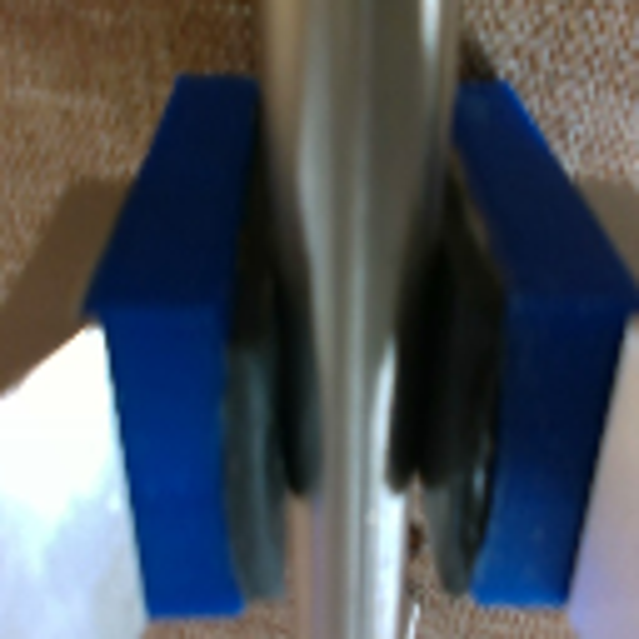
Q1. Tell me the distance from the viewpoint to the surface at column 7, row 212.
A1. Around 0.099 m.

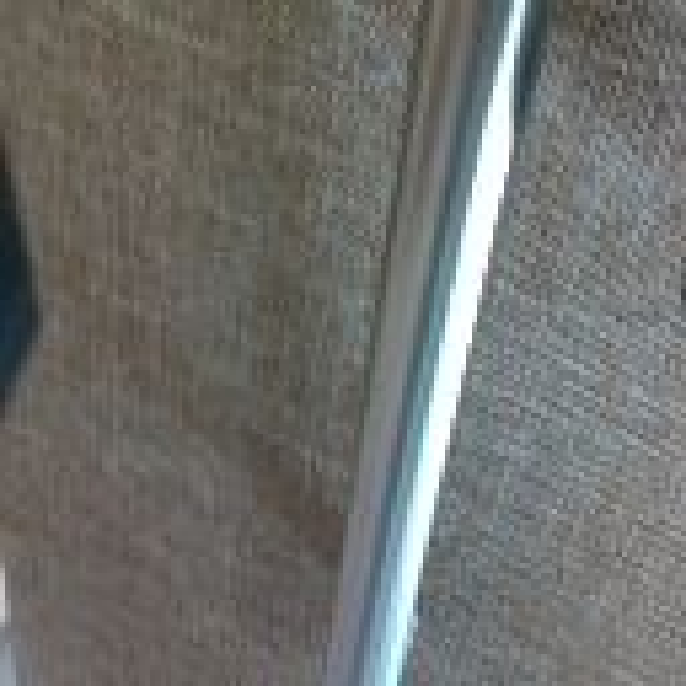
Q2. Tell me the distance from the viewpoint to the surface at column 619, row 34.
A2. Around 0.081 m.

